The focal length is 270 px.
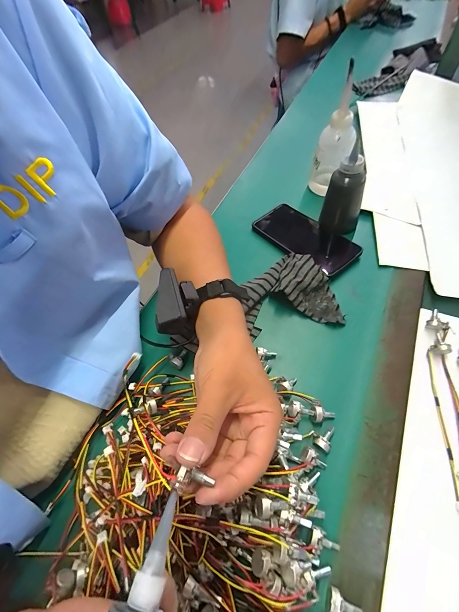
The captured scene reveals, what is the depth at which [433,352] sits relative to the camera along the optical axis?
32.6 cm

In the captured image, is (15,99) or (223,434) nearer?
(15,99)

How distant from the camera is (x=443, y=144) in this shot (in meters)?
0.787

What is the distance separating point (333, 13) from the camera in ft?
3.444

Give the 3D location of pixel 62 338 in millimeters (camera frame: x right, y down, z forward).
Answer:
(-166, 32, 271)

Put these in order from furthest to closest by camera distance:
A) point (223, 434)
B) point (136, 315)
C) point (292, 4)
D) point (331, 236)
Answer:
point (292, 4) > point (331, 236) > point (136, 315) > point (223, 434)

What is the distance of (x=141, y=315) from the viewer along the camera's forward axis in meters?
0.326

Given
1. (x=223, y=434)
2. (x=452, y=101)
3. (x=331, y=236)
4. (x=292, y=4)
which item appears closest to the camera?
(x=223, y=434)

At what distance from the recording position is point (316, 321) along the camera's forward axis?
356mm

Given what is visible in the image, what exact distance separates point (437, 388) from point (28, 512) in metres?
0.418

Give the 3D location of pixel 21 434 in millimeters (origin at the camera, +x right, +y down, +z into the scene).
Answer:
(-196, 122, 258)

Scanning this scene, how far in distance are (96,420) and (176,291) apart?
0.159m

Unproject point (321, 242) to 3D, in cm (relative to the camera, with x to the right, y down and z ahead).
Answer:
(16.9, -11.7, 50.4)

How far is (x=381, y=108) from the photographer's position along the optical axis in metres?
0.697

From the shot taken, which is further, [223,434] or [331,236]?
[331,236]

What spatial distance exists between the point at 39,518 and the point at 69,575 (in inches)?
2.11

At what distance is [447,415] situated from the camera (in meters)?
0.291

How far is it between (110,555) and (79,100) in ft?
1.153

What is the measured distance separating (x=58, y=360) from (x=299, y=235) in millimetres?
436

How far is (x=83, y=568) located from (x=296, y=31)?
65.61 inches

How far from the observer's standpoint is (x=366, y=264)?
403 millimetres

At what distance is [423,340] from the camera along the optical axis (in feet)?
1.120

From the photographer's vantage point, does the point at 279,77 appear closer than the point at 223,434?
No
